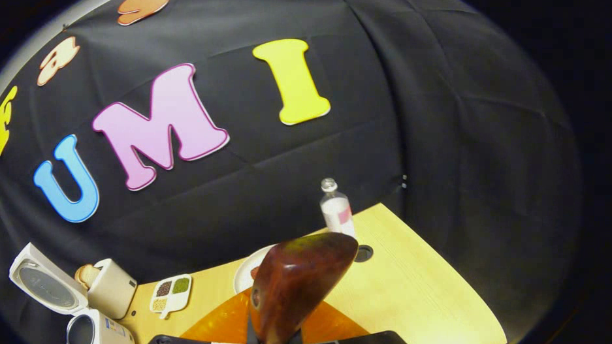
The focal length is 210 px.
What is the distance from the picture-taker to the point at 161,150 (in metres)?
0.510

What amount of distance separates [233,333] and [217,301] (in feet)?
1.559

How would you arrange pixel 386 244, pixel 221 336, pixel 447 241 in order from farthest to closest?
pixel 447 241 → pixel 386 244 → pixel 221 336

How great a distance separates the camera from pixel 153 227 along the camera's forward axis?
548 mm

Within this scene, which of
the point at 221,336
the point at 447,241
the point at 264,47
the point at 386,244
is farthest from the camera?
the point at 447,241

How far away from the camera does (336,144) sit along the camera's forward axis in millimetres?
722

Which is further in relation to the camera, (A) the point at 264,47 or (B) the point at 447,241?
(B) the point at 447,241

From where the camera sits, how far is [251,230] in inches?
26.52

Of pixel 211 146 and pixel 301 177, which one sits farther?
pixel 301 177

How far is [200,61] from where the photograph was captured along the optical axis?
19.68 inches

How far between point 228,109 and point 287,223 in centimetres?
46.8

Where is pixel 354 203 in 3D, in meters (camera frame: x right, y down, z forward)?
(0.196, 0.138, 0.810)

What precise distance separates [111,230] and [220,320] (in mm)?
775

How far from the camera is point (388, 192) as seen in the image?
2.863ft

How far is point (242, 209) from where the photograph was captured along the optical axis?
2.123 ft

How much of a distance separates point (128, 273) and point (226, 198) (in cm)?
59.5

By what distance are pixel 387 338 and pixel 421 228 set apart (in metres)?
1.036

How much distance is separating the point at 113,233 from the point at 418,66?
1.290 metres

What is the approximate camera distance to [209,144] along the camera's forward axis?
1.852 feet

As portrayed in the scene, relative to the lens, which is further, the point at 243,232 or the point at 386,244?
the point at 243,232

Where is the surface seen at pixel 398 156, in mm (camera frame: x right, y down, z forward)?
(398, -84, 849)

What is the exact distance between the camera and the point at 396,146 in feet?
2.733

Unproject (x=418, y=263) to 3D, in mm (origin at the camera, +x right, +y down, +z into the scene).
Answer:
(254, 209, 369)
